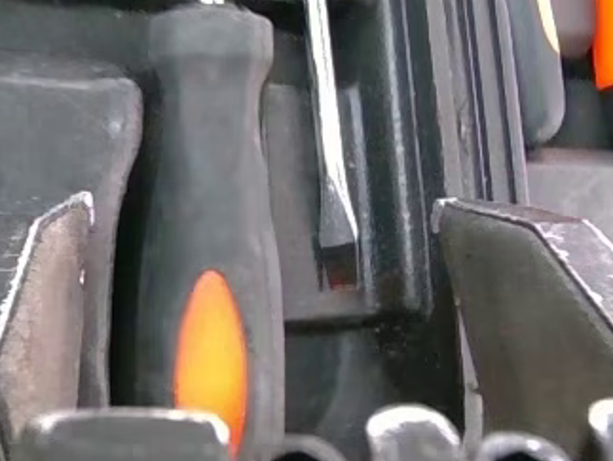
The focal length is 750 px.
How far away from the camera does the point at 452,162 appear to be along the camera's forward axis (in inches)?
5.44

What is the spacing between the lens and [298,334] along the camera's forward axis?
138 millimetres

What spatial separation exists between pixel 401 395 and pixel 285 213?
0.128ft

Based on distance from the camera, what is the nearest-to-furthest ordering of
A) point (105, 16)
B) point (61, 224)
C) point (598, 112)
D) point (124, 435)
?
point (124, 435) < point (61, 224) < point (105, 16) < point (598, 112)

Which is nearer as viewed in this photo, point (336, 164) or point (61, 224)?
point (61, 224)

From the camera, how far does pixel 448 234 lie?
5.03 inches

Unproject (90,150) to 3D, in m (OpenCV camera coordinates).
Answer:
(-0.032, -0.012, 0.108)

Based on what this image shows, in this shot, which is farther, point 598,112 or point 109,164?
point 598,112

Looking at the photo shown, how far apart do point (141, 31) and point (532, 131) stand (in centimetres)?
7.9

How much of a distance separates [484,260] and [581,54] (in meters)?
0.088

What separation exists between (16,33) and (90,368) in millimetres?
58

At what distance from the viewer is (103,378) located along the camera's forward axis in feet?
0.356

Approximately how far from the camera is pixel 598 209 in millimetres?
162

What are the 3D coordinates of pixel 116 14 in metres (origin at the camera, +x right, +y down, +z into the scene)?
(-0.034, -0.039, 0.131)

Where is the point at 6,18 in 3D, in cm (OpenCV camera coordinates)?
(-5.1, -3.6, 12.1)

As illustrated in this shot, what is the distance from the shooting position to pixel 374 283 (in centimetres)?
14.0

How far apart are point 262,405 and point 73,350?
0.031 meters

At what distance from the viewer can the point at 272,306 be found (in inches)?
4.73

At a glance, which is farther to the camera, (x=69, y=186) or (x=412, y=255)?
(x=412, y=255)

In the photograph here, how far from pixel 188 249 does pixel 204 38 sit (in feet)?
0.112

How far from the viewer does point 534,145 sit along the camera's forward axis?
0.157 metres

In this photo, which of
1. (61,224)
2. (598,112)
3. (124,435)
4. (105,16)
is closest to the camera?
(124,435)

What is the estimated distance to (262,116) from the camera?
0.131m
